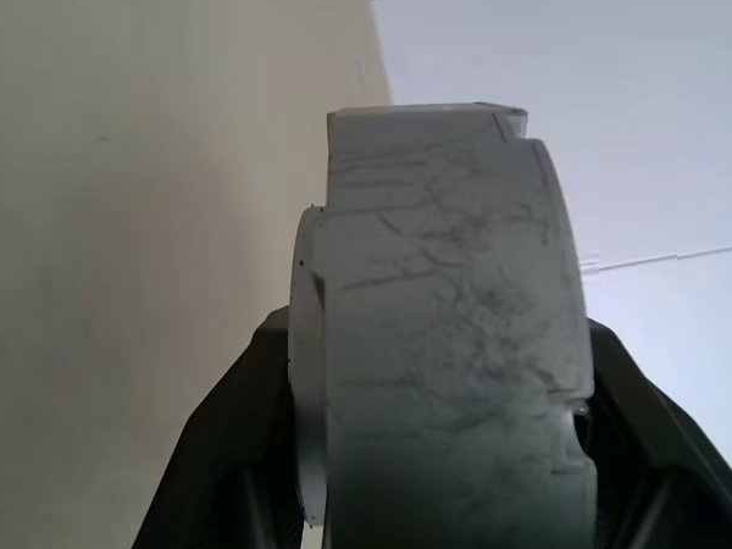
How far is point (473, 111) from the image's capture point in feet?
0.26

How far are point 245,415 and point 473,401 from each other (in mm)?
29

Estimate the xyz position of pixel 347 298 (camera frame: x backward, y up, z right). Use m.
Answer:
(-0.061, -0.003, -0.002)

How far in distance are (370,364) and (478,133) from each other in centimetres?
4.0

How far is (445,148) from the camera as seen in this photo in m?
0.07

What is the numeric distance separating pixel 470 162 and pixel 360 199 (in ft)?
0.06

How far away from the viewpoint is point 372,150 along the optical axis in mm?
73

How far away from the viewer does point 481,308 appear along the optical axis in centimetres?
6.0

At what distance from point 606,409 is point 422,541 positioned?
2.9cm

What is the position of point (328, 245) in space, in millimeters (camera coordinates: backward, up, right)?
(-65, 4, -5)

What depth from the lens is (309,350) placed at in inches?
2.60

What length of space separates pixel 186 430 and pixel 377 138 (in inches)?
1.98

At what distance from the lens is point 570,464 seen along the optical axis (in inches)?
2.26

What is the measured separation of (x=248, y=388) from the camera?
6.7cm

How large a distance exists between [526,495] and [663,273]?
705 millimetres

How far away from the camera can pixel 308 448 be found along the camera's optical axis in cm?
6.6

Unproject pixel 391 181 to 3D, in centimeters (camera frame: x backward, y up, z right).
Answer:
(-6.9, 1.3, 0.4)

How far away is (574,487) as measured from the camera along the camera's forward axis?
5.7 centimetres
